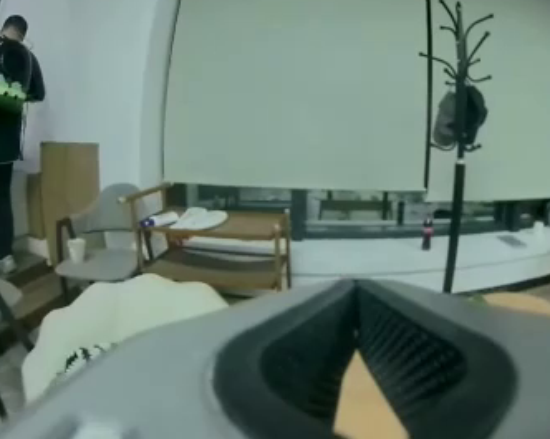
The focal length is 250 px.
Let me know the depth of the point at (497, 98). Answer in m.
1.078 m
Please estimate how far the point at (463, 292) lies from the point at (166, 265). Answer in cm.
169.3 cm
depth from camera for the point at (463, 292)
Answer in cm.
133.0 cm
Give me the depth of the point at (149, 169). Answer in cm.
152.8 cm
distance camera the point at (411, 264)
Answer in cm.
133.4 cm
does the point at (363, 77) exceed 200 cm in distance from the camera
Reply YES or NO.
NO
